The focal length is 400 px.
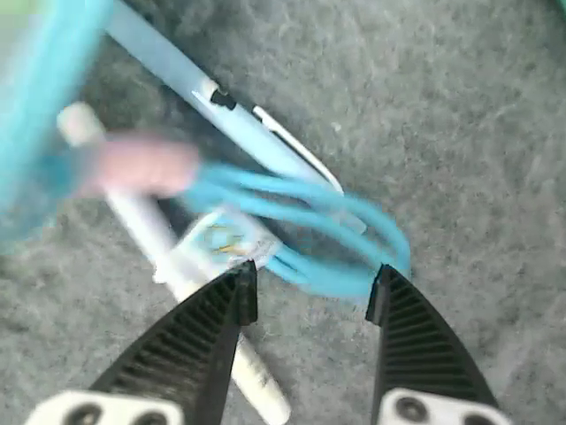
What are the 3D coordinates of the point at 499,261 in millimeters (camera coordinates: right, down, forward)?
(84, 20, 161)

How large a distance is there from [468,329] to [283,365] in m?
0.078

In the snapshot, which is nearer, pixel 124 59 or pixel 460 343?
pixel 460 343

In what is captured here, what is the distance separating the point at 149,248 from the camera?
0.503 ft

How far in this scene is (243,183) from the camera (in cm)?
14.6

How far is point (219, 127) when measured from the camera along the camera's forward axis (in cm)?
14.0

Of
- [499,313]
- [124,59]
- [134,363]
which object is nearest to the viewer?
[134,363]

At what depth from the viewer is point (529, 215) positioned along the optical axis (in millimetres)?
157

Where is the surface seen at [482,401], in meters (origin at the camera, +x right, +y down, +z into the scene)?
(0.037, 0.036, 0.077)

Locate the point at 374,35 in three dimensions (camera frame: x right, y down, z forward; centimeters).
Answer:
(3.0, -6.3, 14.2)

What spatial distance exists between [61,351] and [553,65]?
0.221 m

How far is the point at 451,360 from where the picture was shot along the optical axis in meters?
0.088

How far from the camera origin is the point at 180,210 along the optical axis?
5.99 inches

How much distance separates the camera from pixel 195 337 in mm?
97

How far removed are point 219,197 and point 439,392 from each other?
0.096 meters

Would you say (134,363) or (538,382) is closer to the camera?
(134,363)

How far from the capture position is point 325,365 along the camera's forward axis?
169 mm

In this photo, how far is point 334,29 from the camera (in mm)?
141

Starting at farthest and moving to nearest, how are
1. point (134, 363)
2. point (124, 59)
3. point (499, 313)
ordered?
point (499, 313)
point (124, 59)
point (134, 363)

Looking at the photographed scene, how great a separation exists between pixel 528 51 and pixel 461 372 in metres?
0.120

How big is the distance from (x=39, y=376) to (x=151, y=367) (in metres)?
0.115

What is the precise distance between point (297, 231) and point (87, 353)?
0.100 metres
